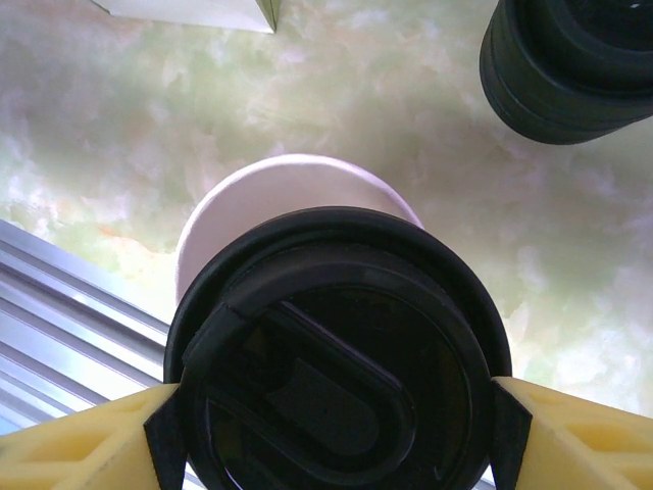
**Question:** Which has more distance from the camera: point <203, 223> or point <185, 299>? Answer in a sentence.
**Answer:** Depth comparison of point <185, 299> and point <203, 223>: the farther is point <203, 223>.

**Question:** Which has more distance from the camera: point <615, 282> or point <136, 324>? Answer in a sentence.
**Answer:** Depth comparison of point <136, 324> and point <615, 282>: the farther is point <136, 324>.

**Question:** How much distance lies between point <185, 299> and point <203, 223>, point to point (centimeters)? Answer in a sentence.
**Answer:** A straight line from point <185, 299> to point <203, 223> would be 4.0 centimetres long.

